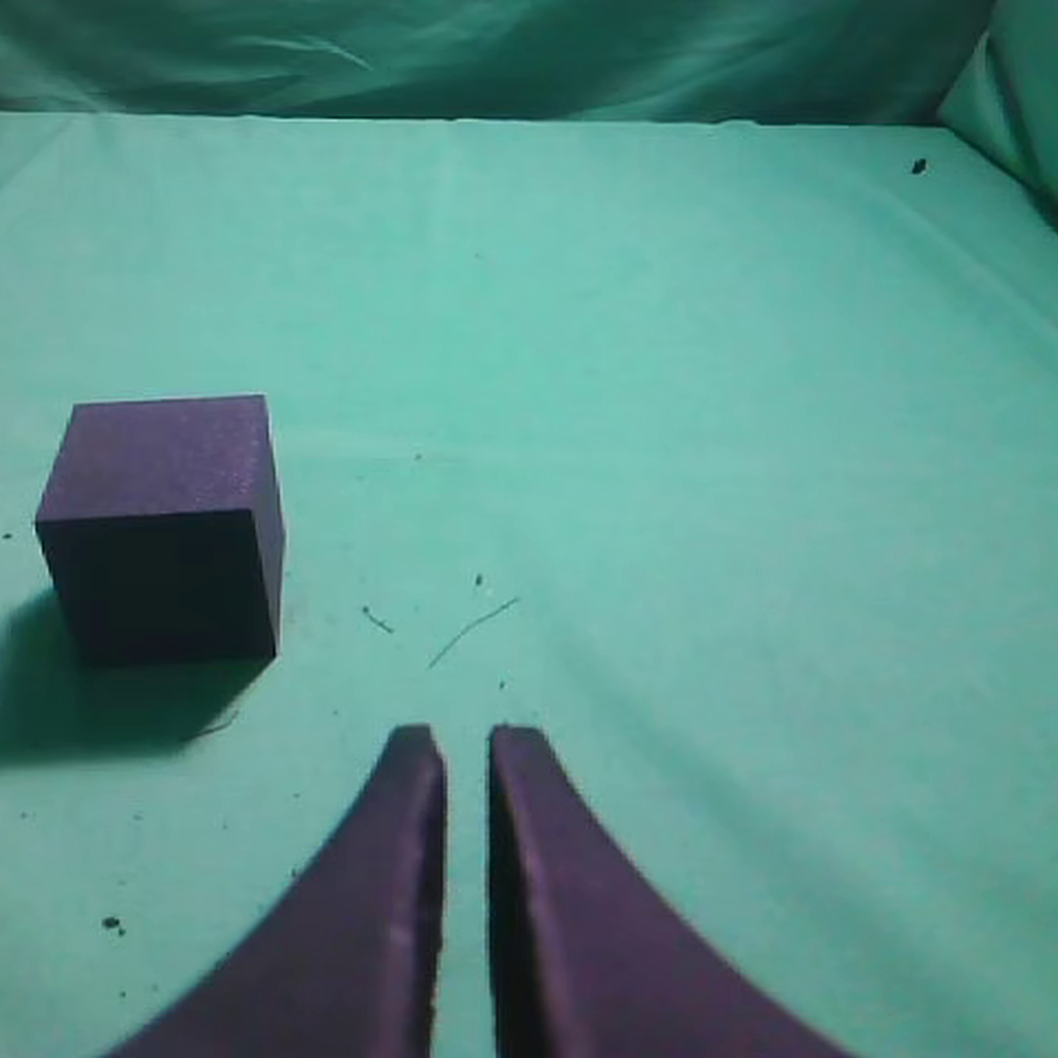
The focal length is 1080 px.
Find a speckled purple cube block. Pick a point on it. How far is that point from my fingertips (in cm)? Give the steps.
Where the fingertips would meet: at (455, 716), depth ≈ 12.1 cm
Speckled purple cube block: at (159, 527), depth ≈ 28.1 cm
Forward = object depth - fingertip depth = 28.1 - 12.1 = 16.0 cm
Right of the fingertips ≈ -7.8 cm
Down from the fingertips ≈ -1.5 cm
Straight-line distance = √(forward² + right² + down²) = √(16.0² + (-7.8)² + (-1.5)²) = 17.9 cm
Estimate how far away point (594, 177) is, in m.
0.597
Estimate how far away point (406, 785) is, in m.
0.098
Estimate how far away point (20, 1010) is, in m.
0.232
